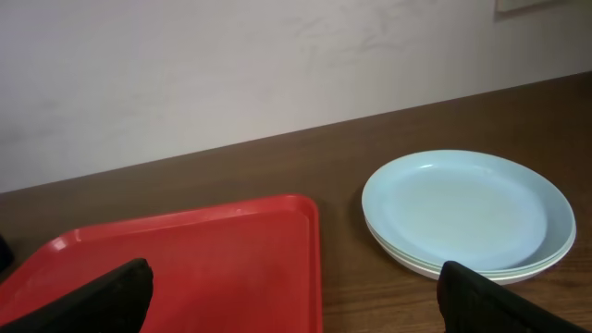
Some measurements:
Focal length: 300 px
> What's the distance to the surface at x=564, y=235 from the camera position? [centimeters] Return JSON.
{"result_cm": 25.3}
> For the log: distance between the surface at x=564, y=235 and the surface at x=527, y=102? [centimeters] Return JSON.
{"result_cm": 36.1}
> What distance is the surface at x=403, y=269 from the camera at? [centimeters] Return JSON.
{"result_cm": 28.5}
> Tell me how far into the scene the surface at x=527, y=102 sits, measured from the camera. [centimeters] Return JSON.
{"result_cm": 51.7}
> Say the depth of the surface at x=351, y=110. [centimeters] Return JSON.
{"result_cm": 61.1}
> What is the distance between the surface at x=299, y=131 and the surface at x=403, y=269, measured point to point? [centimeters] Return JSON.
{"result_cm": 39.4}
